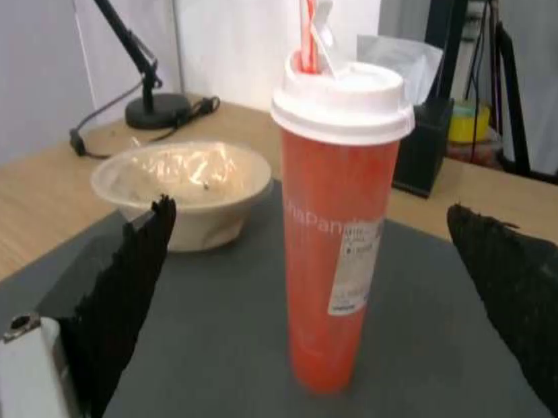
Need to know the nearer one: the surface at x=435, y=324 or the surface at x=370, y=228. Answer: The surface at x=370, y=228
Checking: how far is the surface at x=33, y=271 from my camera right now (metres)? Answer: 0.385 m
What's the camera's distance to the surface at x=105, y=331 (metres)? Answer: 0.082 m
Could you tell me how far apart the surface at x=521, y=386 and the surface at x=369, y=372 really are (metres)? Answer: 0.132 m
